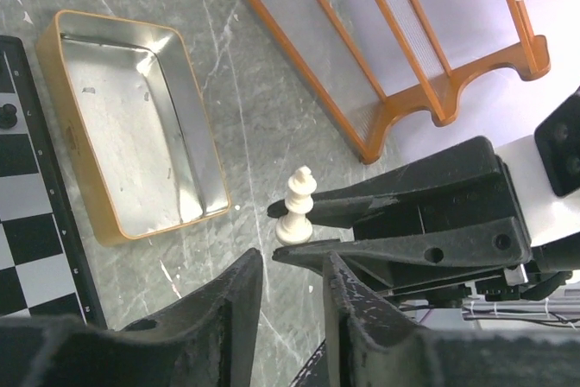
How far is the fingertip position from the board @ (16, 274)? 23.1 centimetres
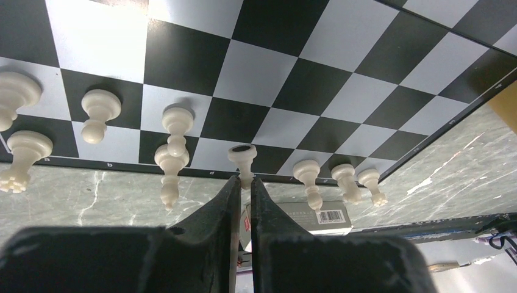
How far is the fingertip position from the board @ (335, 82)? 7.0 centimetres
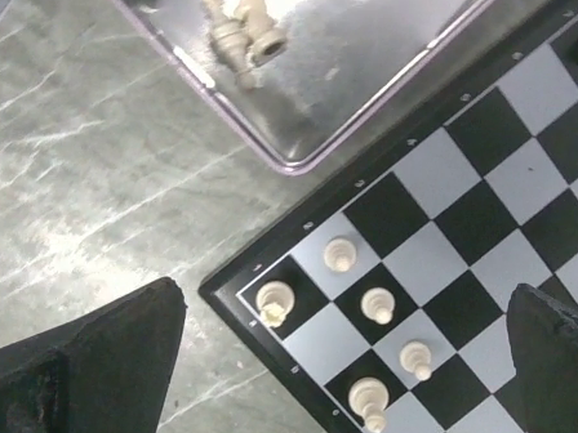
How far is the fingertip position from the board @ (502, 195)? 14.9 centimetres
